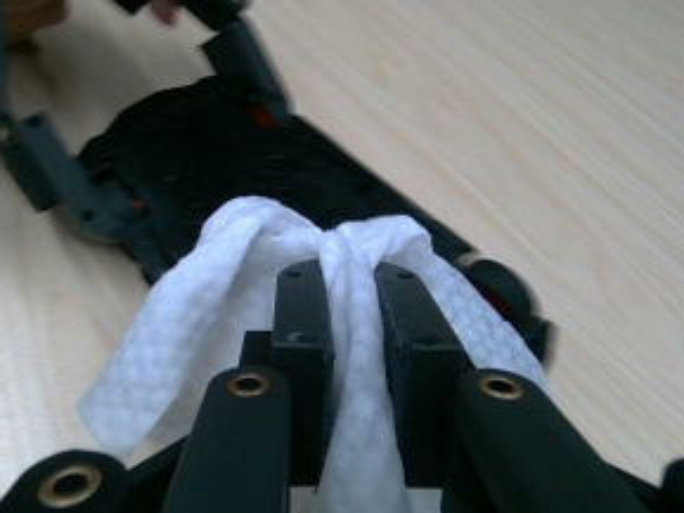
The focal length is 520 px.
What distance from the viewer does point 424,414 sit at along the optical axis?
0.236 ft

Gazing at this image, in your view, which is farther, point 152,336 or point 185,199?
point 185,199

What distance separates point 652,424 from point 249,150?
5.91 inches

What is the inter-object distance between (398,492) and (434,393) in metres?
0.015

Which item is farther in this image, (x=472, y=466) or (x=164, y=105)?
(x=164, y=105)

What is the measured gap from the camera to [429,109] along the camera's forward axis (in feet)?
0.814

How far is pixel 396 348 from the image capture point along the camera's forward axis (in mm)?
75

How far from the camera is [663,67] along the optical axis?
1.098 ft

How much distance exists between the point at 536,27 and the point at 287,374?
331 mm

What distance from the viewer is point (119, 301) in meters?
0.147

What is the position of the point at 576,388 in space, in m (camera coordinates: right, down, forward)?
(0.073, 0.042, 0.168)

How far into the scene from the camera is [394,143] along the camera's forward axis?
226mm

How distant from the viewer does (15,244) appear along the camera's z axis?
0.150 meters

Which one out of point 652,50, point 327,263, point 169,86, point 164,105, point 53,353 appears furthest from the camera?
point 652,50

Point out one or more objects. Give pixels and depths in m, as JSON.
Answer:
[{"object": "white textured wet wipe", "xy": [183, 336], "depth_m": 0.072}]

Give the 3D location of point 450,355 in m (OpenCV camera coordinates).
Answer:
(0.014, 0.013, 0.070)

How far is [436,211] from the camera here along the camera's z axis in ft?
0.670

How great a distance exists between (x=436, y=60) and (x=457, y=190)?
0.099 m
